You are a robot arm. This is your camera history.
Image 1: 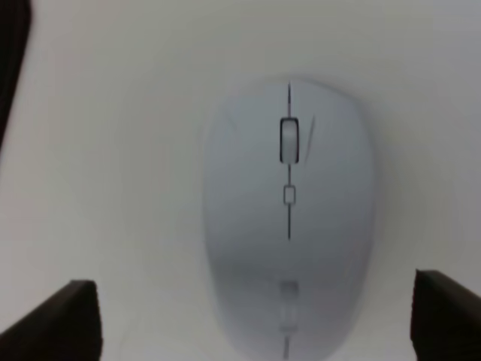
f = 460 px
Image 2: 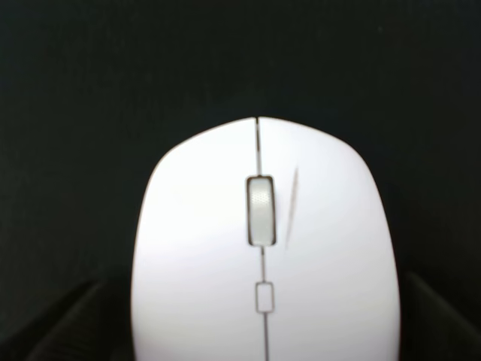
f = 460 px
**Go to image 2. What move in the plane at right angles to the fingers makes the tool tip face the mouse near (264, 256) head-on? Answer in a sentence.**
To line the gripper up with the mouse near (264, 256), it should move 0.1 inches right and 0.8 inches up.

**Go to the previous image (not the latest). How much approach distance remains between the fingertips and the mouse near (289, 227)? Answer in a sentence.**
The along-axis distance from the fingertips to the mouse near (289, 227) works out to 2.0 inches.

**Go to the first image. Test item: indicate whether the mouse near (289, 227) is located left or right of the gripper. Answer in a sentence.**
To line up with the mouse near (289, 227), the gripper must shift right.

